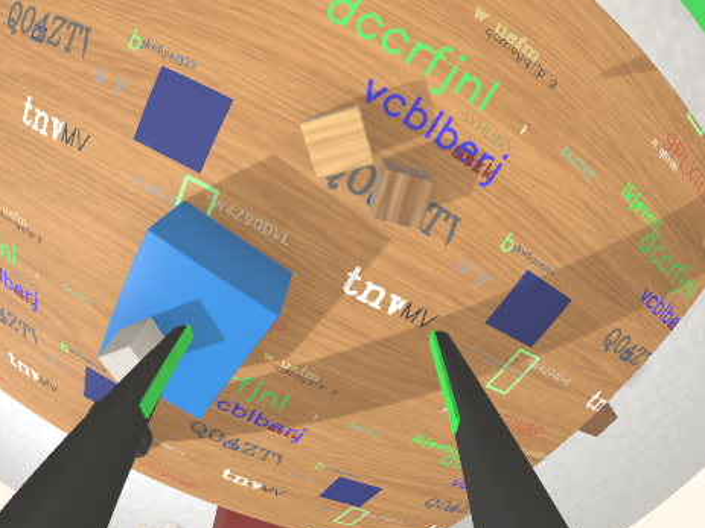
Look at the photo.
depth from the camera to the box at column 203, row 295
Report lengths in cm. 24.0 centimetres
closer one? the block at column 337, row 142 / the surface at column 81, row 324 The block at column 337, row 142
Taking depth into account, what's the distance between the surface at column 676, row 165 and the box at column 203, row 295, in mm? 405 millimetres
